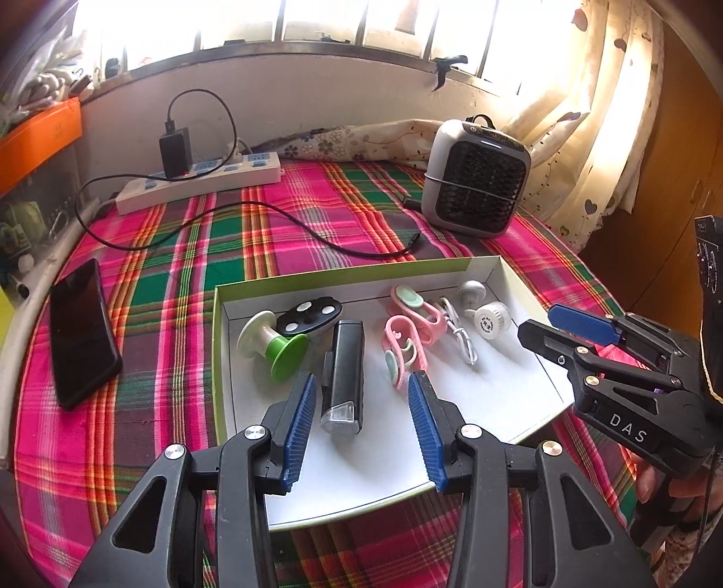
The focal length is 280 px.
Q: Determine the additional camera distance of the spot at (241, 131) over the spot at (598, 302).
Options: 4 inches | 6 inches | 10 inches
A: 4 inches
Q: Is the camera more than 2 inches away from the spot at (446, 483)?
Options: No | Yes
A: Yes
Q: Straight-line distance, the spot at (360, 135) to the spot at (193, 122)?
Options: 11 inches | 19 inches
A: 11 inches
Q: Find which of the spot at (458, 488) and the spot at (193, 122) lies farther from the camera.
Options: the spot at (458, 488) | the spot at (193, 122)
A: the spot at (193, 122)
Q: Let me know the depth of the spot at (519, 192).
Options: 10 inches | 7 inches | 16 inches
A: 10 inches
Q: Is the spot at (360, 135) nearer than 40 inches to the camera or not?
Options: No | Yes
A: Yes
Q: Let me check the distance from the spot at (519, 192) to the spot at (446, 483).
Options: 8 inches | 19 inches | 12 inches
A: 12 inches
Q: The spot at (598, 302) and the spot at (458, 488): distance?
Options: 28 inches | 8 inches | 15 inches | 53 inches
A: 15 inches
